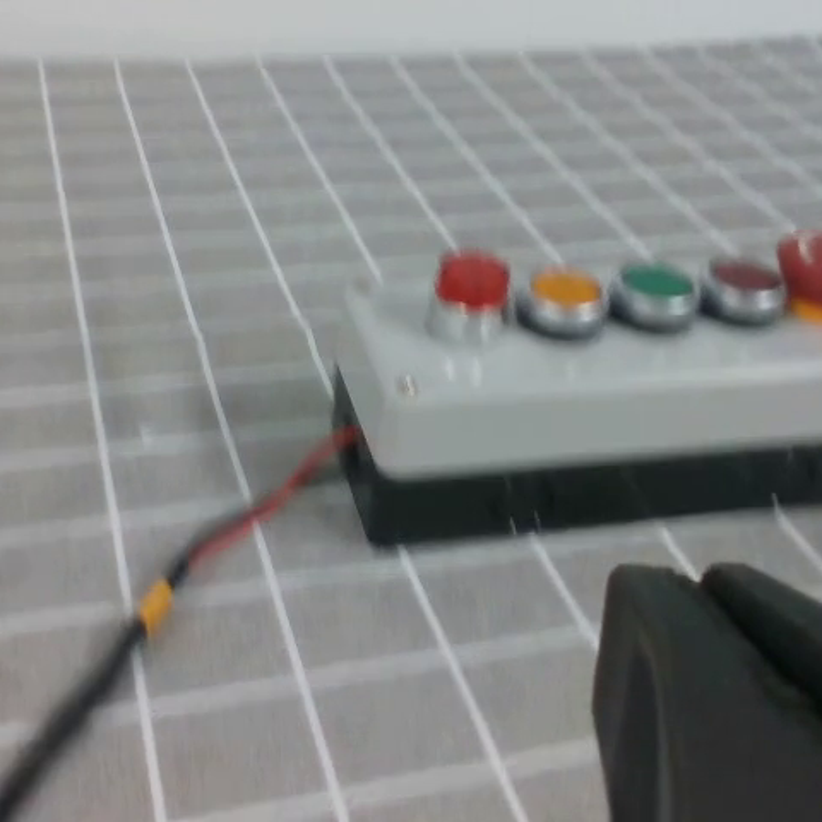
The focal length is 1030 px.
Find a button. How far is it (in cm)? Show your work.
Pixel: (653, 295)
Edge pixels: (612, 297), (697, 297)
Span in pixels = 697 - 612 = 85 px
Actual span ~ 2.8 cm
Distance from the camera = focal length * actual span / span in pixels = 1030 * 2.8 / 85 = 33.9 cm
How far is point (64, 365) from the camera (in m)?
0.45
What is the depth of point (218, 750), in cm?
30.3
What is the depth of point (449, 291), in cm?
33.9
